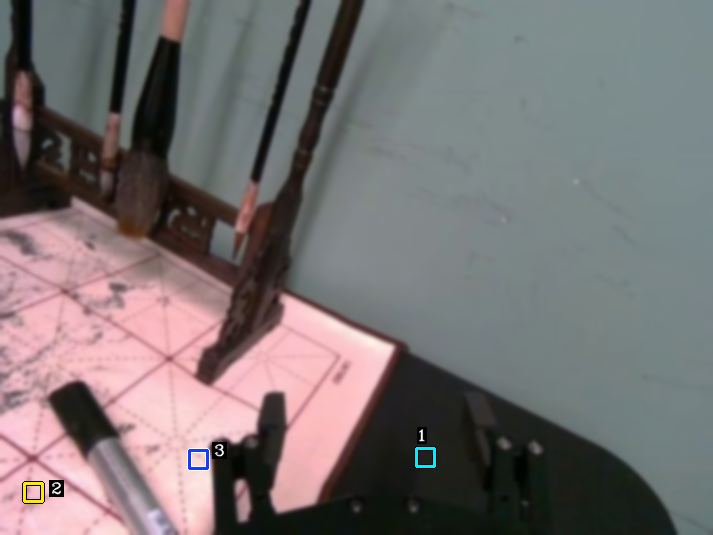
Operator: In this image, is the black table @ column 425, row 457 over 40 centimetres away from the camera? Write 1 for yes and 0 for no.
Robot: 0
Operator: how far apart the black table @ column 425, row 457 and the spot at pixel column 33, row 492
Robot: 23 centimetres
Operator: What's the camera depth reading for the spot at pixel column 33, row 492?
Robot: 21 centimetres
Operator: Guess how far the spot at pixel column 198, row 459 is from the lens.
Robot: 26 centimetres
